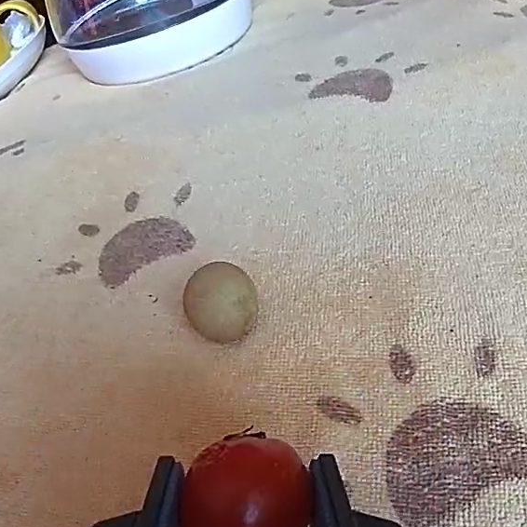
Query: To pick up the small round tan-brown fruit @ [216, 294], how wide is it across (m)?
Result: 0.025 m
Query: what depth is the small red tomato @ [248, 492] at
In m, please.
Result: 0.109 m
Query: Say the depth of the small round tan-brown fruit @ [216, 294]. In m, please.
Result: 0.186 m
